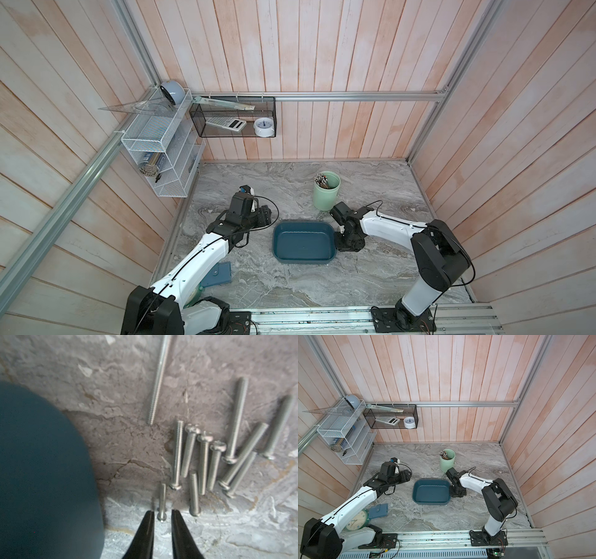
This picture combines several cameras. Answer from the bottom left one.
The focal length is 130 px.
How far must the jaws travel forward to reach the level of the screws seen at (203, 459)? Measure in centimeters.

0.5 centimeters

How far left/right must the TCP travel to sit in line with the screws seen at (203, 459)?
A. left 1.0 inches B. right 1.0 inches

B. right 1.0 inches

